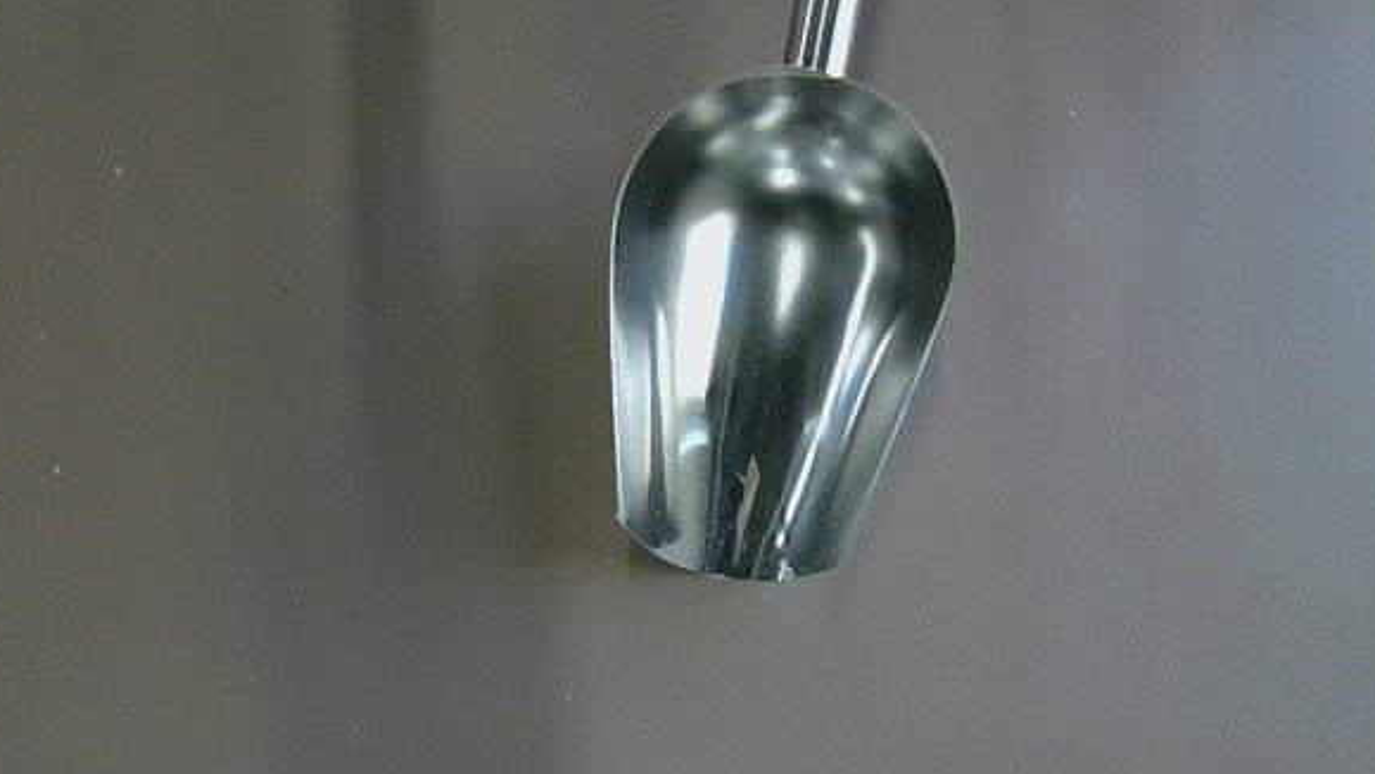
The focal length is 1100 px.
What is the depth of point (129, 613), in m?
0.342
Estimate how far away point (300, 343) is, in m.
0.343
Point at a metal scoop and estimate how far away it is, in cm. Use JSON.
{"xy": [772, 345], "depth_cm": 32.1}
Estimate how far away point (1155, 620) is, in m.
0.345
